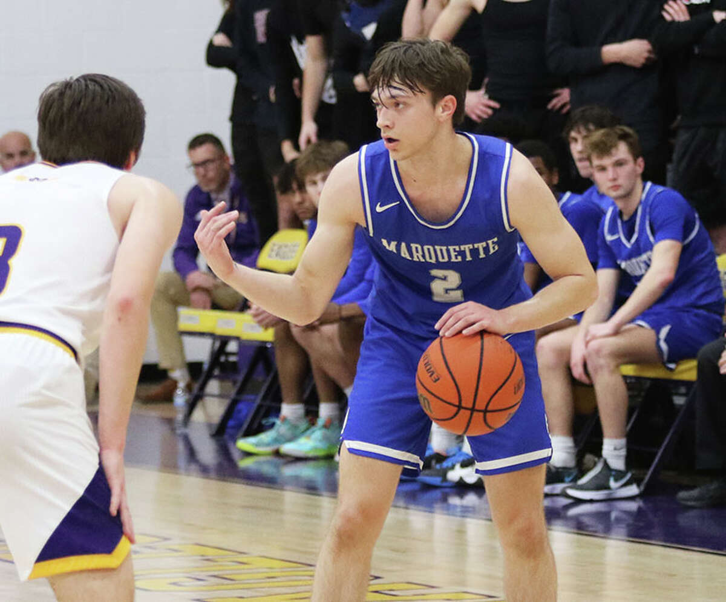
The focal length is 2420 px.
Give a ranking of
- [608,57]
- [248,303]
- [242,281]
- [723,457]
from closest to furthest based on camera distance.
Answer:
[242,281] < [723,457] < [608,57] < [248,303]

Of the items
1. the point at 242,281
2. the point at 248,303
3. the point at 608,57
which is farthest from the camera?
the point at 248,303

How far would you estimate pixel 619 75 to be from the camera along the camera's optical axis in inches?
492

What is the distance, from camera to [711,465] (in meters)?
10.4

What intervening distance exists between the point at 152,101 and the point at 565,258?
13.9 m

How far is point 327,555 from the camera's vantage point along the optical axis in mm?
6082

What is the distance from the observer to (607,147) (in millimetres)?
11102

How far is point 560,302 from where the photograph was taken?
20.0ft

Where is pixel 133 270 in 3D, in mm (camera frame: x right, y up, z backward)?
(-436, 57, -4602)

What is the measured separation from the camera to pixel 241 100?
1633cm

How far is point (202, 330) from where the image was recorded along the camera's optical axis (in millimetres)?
15398

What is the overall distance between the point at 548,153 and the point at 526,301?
543 cm

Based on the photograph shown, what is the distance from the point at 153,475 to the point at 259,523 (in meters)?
2.41

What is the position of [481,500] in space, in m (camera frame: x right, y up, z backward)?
(0.54, -0.91, -11.10)

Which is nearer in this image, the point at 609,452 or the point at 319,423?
the point at 609,452

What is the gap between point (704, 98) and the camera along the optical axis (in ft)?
39.3

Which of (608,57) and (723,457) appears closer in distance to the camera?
(723,457)

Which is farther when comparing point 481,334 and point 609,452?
point 609,452

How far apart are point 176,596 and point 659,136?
558 cm

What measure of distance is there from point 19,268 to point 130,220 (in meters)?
0.24

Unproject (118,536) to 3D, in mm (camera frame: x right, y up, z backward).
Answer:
(-454, -438, -4496)

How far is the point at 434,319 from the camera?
6508 millimetres

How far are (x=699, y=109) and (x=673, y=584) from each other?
14.6ft
